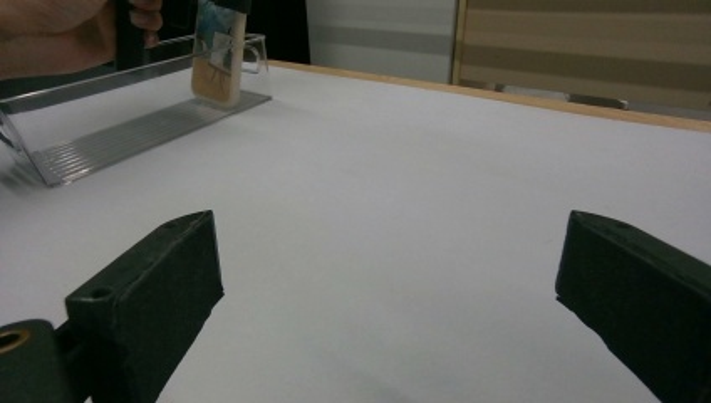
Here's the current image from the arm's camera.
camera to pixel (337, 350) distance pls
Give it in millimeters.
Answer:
Approx. 165 mm.
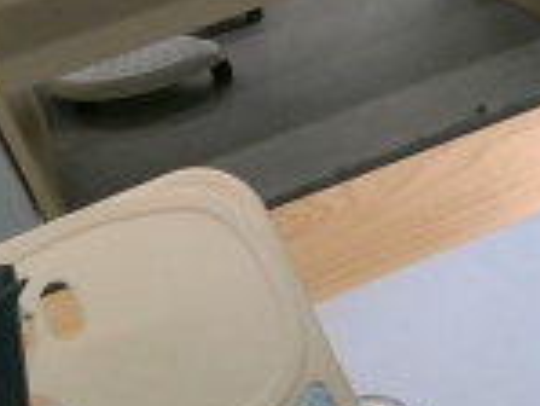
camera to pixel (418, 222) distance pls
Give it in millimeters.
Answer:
Approx. 361 mm.
